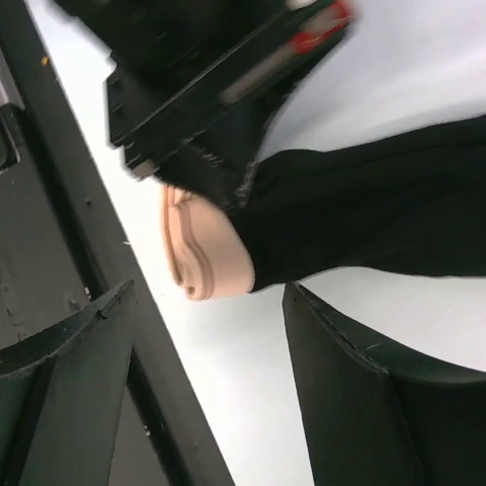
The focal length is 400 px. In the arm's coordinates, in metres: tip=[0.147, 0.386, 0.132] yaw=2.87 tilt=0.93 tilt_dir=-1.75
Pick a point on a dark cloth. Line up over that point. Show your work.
Dark cloth: at (431, 201)
Spot straight below the gripper: (224, 275)
Offset right in the picture ≈ 0.126 m
Offset up in the picture ≈ 0.043 m
Picture right, in the arm's axes = (cos(yaw), sin(yaw)) = (cos(2.87), sin(2.87)) = (-0.963, 0.268)
Picture up, in the arm's axes = (-sin(yaw), cos(yaw)) = (-0.268, -0.963)
Move = offset right × picture right + offset up × picture up = 0.126 × (-0.963, 0.268) + 0.043 × (-0.268, -0.963) = (-0.133, -0.008) m
Goal = tip + move = (0.147, 0.386) + (-0.133, -0.008) = (0.014, 0.378) m
Distance to move = √((-0.133)² + (-0.008)²) = 0.133 m
Lined up already (within 0.02 m)? 0.133 ≥ 0.02, so no
